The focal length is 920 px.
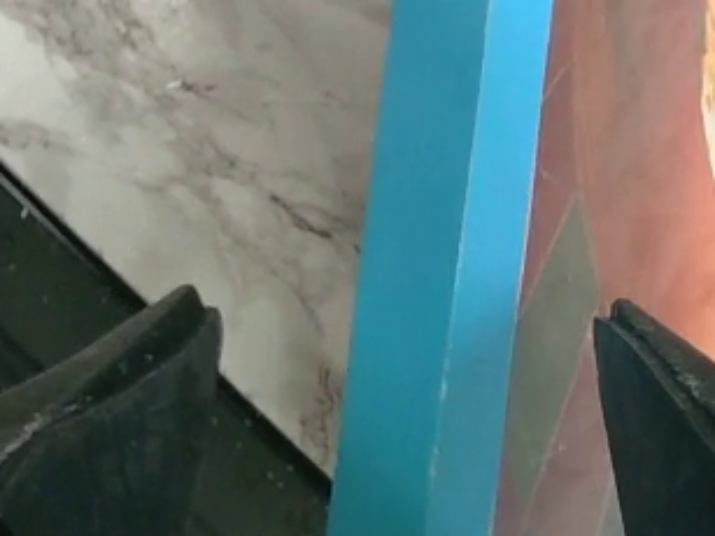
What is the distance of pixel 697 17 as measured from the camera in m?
0.231

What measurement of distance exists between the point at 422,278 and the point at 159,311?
1.57 inches

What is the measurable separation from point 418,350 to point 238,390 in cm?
25.2

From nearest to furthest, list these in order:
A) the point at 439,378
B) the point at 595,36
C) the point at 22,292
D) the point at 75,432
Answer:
the point at 75,432 → the point at 439,378 → the point at 595,36 → the point at 22,292

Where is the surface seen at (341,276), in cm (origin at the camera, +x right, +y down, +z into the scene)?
(-0.6, 0.3, 39.1)

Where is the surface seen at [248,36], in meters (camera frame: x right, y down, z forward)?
(-0.046, -0.099, 0.391)

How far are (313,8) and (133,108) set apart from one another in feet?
0.287

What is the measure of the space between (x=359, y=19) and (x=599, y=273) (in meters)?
0.232

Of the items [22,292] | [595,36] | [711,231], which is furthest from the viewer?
[22,292]

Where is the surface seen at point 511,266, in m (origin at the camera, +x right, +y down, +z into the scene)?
(0.025, 0.000, 0.149)

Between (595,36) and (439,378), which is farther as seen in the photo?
(595,36)

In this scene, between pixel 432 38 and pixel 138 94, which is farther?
pixel 138 94

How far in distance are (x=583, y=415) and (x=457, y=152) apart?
0.280 feet

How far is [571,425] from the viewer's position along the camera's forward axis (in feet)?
0.641

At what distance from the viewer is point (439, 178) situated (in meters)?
0.142

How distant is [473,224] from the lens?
0.141 metres

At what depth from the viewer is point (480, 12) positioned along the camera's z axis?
0.139 metres

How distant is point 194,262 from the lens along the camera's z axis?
1.262ft

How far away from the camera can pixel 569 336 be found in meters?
0.191

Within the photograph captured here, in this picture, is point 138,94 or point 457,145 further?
point 138,94

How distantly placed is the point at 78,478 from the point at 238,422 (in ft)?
0.949

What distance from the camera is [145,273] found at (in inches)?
15.04

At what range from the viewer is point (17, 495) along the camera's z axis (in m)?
0.085
